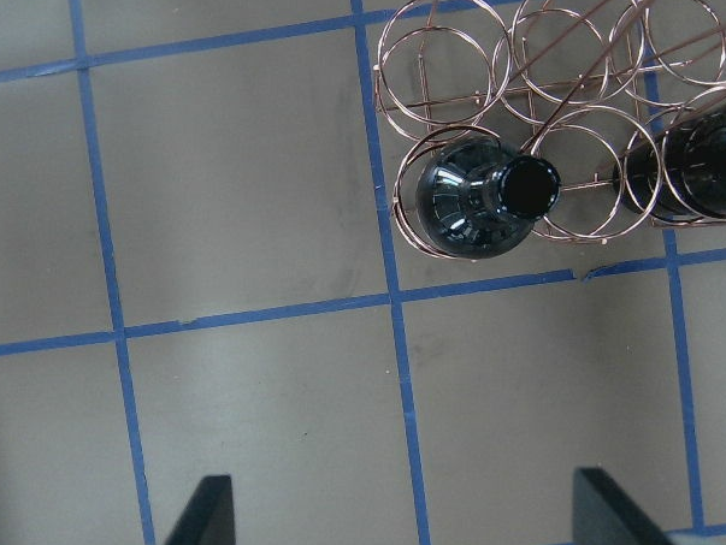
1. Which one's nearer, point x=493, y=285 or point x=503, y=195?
point x=503, y=195
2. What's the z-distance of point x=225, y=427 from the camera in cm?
49.1
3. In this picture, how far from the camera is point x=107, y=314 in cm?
49.0
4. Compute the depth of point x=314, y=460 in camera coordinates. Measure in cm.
49.0
